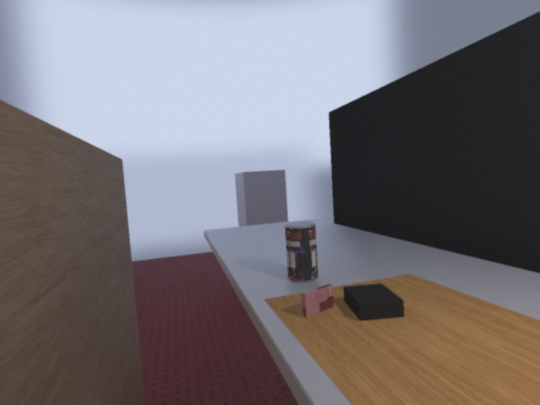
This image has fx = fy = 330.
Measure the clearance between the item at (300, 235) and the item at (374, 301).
12.3 cm
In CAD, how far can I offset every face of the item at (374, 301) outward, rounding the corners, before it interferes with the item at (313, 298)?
2.4 cm
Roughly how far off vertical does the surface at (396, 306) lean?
0 deg
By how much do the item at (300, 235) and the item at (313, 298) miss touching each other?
12.8 cm
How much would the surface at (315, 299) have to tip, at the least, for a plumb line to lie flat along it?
0 deg
